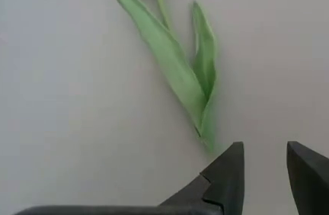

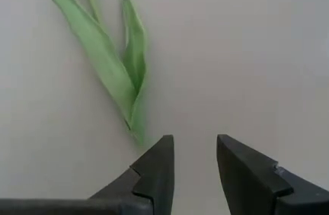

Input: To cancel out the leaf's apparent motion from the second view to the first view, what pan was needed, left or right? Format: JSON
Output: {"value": "right"}
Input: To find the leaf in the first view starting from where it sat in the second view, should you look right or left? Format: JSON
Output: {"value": "right"}
